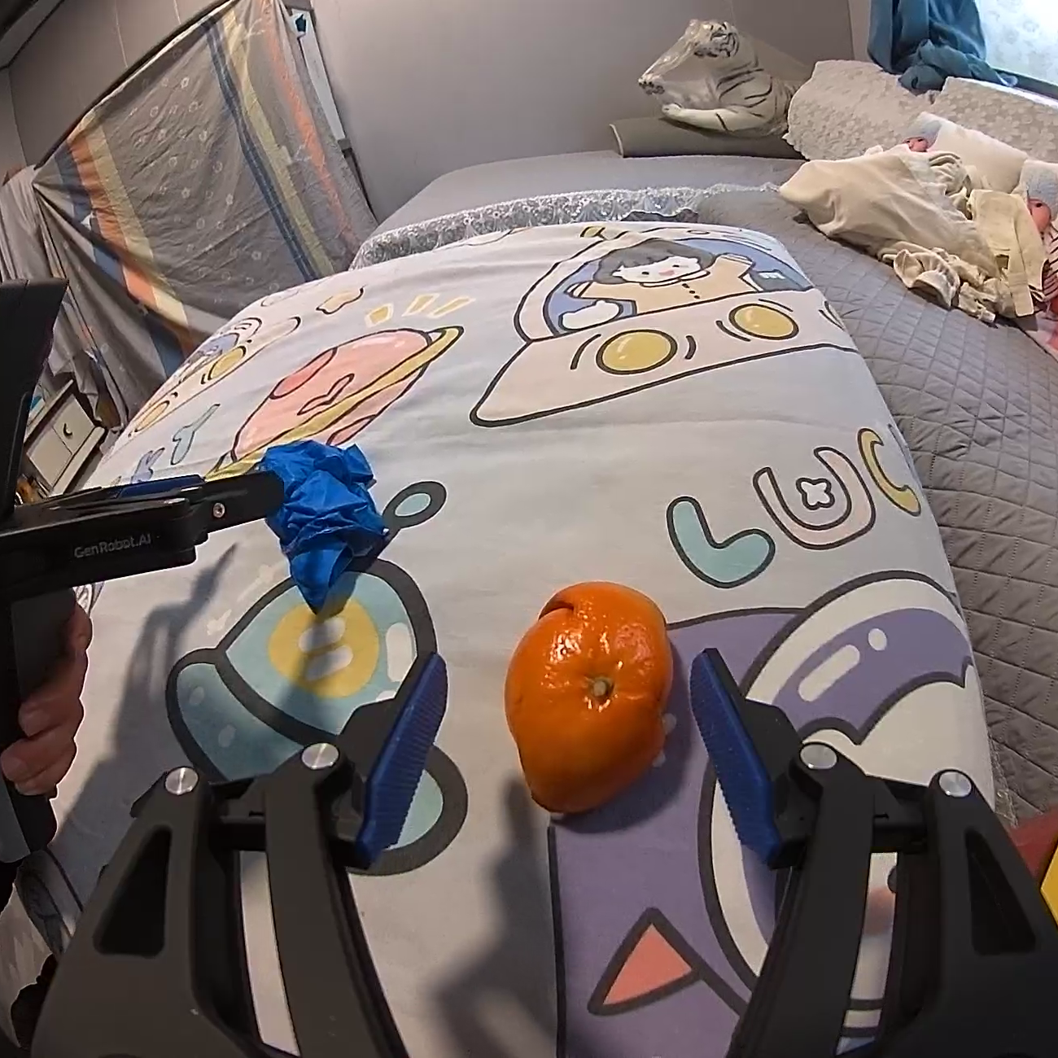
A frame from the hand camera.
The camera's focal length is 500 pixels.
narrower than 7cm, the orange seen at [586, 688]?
yes
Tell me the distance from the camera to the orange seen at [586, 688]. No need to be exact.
12cm
